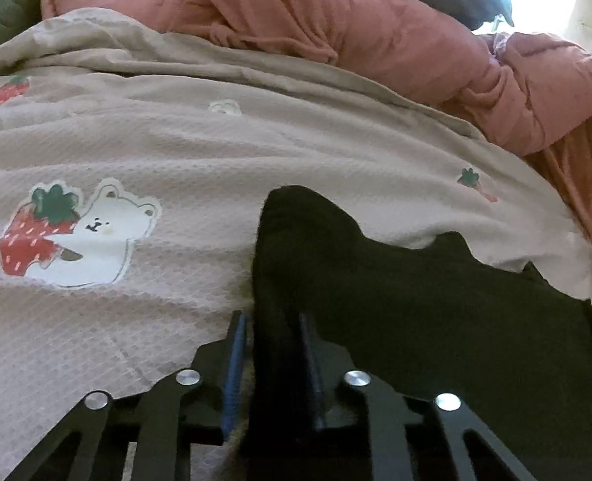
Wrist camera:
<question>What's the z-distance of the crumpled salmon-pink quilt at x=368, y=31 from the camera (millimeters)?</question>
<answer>Approx. 321 millimeters.</answer>
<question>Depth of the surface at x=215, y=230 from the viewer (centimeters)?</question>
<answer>Approx. 16.7 centimeters.</answer>
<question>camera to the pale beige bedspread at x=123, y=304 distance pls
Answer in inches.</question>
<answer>Approx. 4.7 inches.</answer>
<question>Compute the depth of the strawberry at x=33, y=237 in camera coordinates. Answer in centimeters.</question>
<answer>Approx. 11.8 centimeters.</answer>
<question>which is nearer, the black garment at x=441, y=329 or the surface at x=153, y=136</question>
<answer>The black garment at x=441, y=329.</answer>
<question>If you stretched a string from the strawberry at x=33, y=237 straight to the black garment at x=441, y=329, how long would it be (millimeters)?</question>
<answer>Approx. 226 millimeters.</answer>
